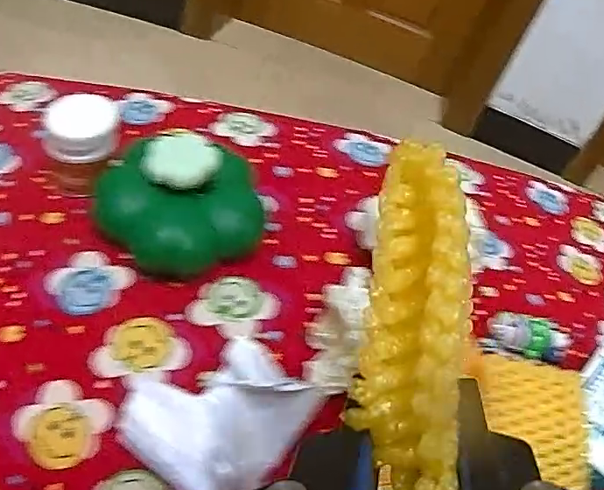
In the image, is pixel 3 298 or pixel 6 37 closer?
pixel 3 298

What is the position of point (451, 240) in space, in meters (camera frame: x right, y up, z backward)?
(0.034, 0.001, -0.120)

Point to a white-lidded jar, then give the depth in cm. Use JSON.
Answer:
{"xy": [77, 138], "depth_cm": 25.8}

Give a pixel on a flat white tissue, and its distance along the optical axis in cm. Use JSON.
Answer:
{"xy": [214, 427], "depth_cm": 20.1}

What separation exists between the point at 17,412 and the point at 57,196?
4.99 inches

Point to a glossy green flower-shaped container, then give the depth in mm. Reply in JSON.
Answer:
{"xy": [179, 209], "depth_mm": 262}

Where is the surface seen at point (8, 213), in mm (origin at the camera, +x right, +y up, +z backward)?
(-161, 17, -260)

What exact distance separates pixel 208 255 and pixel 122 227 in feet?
0.150

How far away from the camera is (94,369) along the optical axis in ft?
0.710

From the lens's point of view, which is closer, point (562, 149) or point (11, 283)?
point (11, 283)

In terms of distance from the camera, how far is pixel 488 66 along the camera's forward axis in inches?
57.17

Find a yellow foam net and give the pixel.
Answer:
(418, 323)

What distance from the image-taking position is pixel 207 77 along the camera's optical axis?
145.4 cm

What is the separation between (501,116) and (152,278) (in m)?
1.509

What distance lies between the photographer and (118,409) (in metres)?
0.208

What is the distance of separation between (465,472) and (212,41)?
1.690 meters

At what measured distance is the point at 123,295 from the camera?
0.811 ft

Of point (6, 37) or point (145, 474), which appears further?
point (6, 37)

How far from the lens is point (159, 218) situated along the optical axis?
0.845ft

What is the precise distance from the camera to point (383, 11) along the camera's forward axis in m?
1.619

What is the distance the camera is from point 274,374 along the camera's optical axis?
0.215 m
